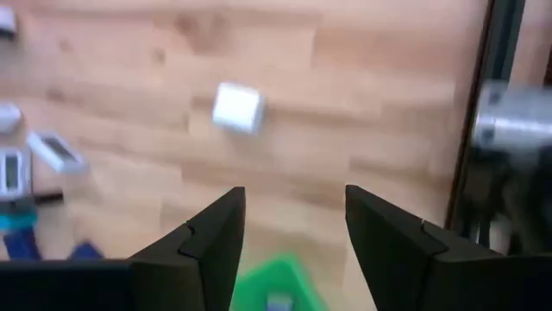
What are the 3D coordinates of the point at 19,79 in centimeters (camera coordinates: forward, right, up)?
(38.6, -35.3, 10.2)

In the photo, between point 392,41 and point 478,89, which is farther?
point 392,41

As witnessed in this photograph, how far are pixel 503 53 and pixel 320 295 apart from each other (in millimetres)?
281

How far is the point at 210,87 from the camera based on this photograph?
0.32 m

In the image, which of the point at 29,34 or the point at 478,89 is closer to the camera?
the point at 478,89

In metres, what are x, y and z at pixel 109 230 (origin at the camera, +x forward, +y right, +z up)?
(0.356, -0.210, -0.098)

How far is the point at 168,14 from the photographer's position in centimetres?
33.0

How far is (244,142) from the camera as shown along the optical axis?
310mm

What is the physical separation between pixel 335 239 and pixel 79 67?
380 mm

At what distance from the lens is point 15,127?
389mm

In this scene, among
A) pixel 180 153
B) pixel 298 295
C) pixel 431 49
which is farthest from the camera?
pixel 180 153

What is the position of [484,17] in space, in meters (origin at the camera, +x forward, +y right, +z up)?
(0.252, 0.191, 0.123)

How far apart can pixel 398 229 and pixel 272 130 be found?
0.783ft

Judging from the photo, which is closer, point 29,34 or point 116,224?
point 116,224

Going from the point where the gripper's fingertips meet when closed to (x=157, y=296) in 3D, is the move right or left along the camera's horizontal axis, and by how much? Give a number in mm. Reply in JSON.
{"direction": "left", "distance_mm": 28}

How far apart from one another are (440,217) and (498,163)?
0.08 metres

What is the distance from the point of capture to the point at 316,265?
0.29 m

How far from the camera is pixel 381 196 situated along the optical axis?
0.28 m

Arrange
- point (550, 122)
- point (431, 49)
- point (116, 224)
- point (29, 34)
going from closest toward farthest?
1. point (550, 122)
2. point (431, 49)
3. point (116, 224)
4. point (29, 34)

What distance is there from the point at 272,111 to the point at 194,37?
0.418ft

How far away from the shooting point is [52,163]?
0.33 m

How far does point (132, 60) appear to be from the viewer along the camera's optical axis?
1.124 ft

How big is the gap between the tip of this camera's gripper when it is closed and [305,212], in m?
0.19

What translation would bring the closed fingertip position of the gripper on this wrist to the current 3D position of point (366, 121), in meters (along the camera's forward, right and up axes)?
(0.169, 0.081, 0.050)

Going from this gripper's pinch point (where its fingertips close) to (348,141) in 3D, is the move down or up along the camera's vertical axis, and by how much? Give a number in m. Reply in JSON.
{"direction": "up", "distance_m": 0.031}

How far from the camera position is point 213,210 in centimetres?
8.4

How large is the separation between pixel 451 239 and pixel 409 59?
248mm
